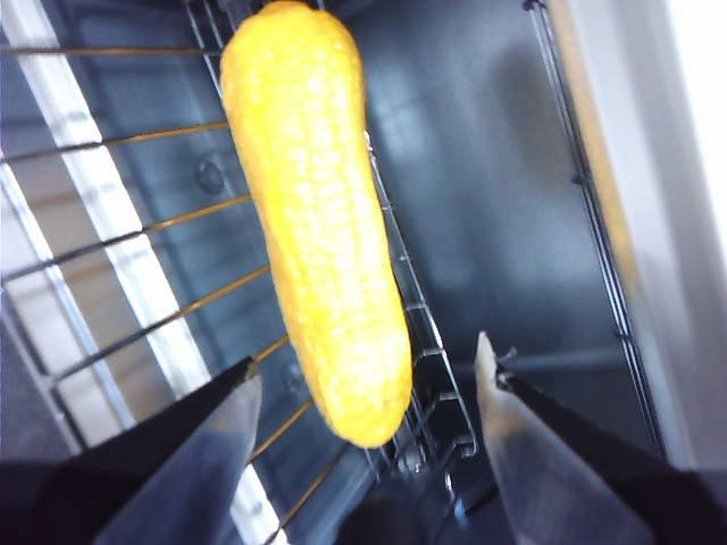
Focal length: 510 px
* **sideways and up-down gripper shift to the corn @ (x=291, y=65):** 0.7 in left and 2.9 in up.
* **end effector to the corn axial:** 0.5 in.
